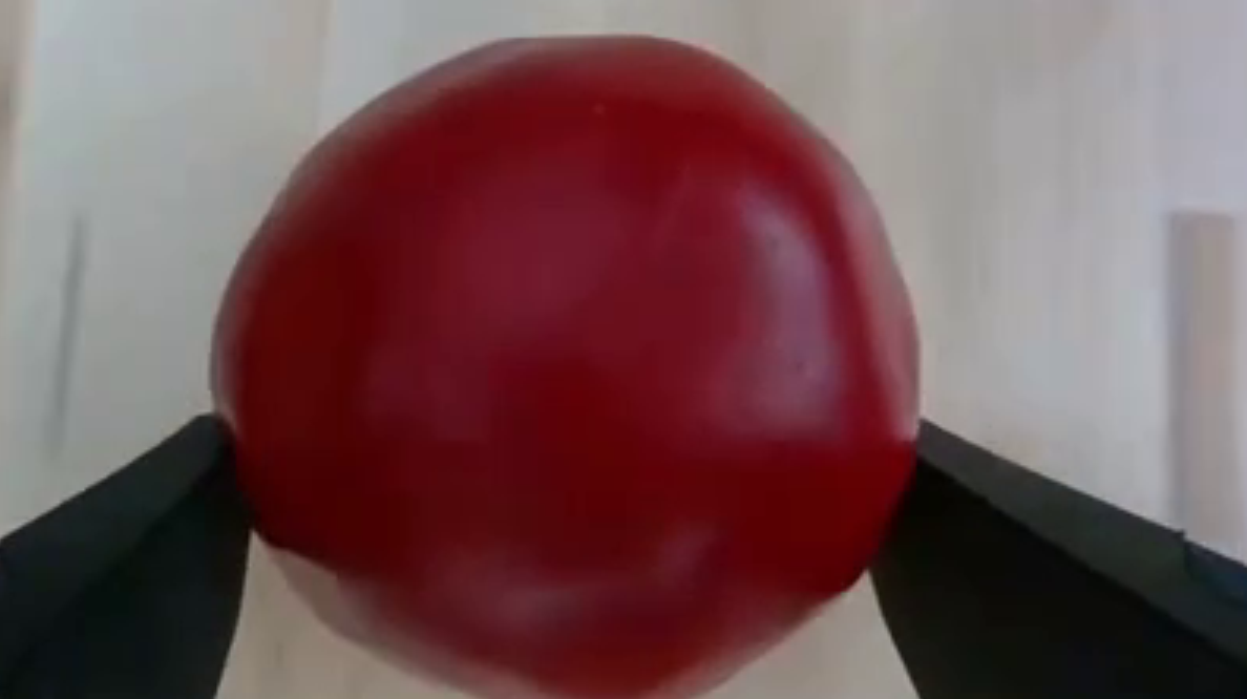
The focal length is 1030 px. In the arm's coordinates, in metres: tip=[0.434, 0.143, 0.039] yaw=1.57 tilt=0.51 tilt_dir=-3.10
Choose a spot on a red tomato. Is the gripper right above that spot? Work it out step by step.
Red tomato: at (568, 322)
Spot straight below the gripper: (584, 471)
Error right in the image ≈ -0.003 m
Error up in the image ≈ 0.011 m
Image right, in the arm's axes = (cos(yaw), sin(yaw)) = (cos(1.57), sin(1.57)) = (0.001, 1.000)
Image up, in the arm's axes = (-sin(yaw), cos(yaw)) = (-1.000, 0.001)
Move = error right × image right + error up × image up = -0.003 × (0.001, 1.000) + 0.011 × (-1.000, 0.001) = (-0.011, -0.003) m
Target = tip + move = (0.434, 0.143) + (-0.011, -0.003) = (0.423, 0.140) m
Length of the move = √((-0.011)² + (-0.003)²) = 0.011 m
Lined up (within 0.02 m)? 0.011 < 0.02, so yes
